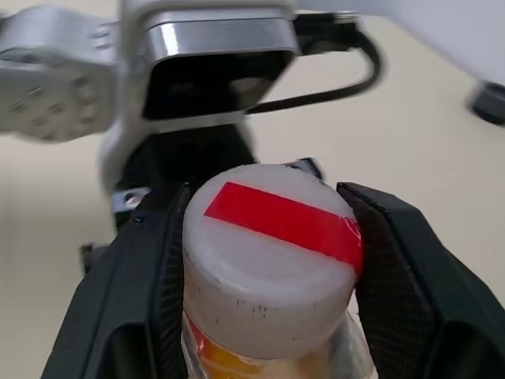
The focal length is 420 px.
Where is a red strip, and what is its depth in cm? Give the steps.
Pixel: (312, 228)
Opposite edges: (218, 193), (362, 248)
Size in pixels = √((362 − 218)² + (248 − 193)²) = 154 px
Physical size ≈ 3.2 cm
Distance from the camera = focal length × physical size ÷ size in pixels = 420 × 3.2 ÷ 154 = 8.7 cm
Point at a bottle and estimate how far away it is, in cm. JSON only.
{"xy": [273, 247], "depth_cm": 8.3}
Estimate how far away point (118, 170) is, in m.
0.171
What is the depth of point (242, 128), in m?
0.172
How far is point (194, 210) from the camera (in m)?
0.090
